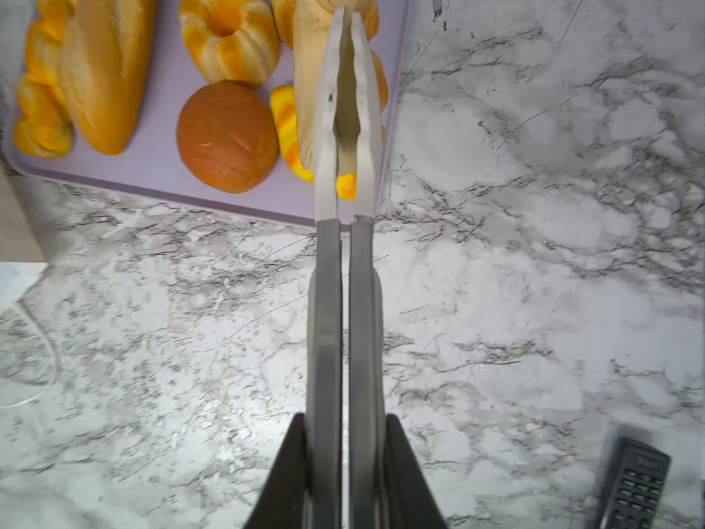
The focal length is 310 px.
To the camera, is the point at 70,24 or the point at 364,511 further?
the point at 70,24

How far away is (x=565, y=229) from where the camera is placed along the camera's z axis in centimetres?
32.4

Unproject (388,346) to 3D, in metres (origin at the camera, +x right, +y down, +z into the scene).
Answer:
(0.036, 0.078, 0.320)

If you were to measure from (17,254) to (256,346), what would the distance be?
22.6cm

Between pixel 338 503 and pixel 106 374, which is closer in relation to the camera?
pixel 338 503

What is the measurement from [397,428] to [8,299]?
0.434m

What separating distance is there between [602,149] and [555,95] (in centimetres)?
7.2

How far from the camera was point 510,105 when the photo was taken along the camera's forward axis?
325 millimetres

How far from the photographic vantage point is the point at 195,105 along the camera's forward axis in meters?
0.278

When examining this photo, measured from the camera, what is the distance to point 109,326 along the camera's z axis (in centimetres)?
31.9

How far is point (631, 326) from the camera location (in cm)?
32.3

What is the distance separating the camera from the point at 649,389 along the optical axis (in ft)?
1.056

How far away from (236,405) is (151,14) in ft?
1.209

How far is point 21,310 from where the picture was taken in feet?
1.046

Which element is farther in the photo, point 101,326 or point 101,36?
point 101,326

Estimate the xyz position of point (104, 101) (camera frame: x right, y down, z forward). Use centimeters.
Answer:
(-22.7, -13.9, 28.0)

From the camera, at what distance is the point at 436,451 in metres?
0.319
